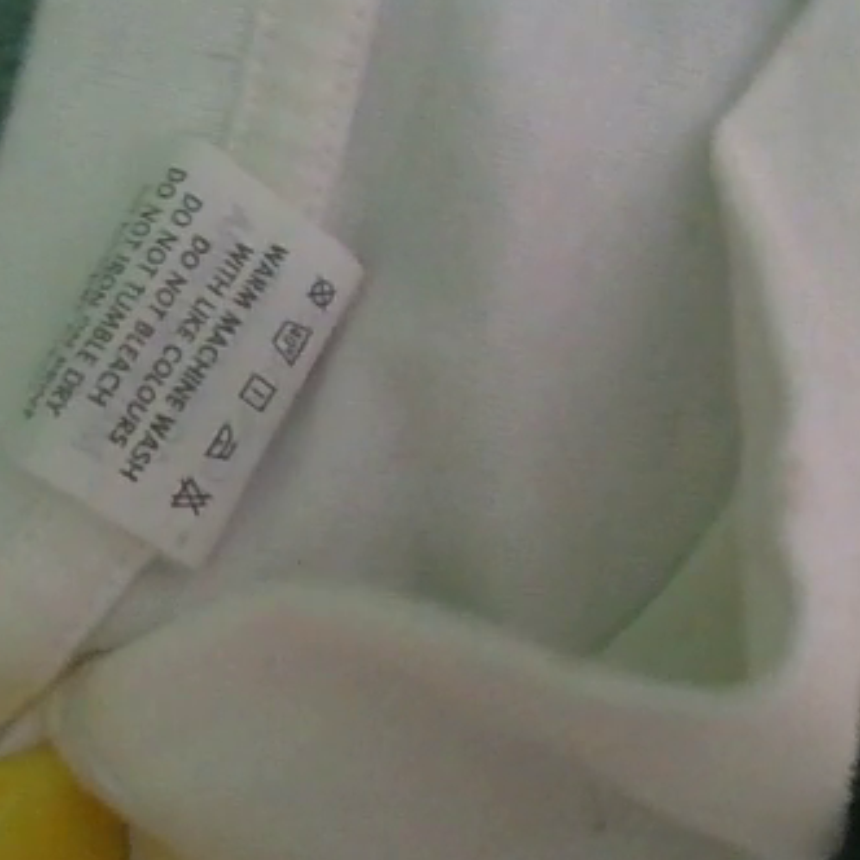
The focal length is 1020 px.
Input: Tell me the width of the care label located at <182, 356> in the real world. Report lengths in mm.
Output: 20 millimetres wide.
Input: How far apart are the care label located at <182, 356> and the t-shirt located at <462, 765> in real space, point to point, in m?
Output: The distance is about 0.043 metres.
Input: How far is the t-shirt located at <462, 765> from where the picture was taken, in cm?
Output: Depth: 8.9 centimetres.
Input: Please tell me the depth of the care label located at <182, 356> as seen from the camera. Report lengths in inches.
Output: I'd say 3.4 inches.
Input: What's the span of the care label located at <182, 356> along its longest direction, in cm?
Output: It measures roughly 3.1 centimetres.
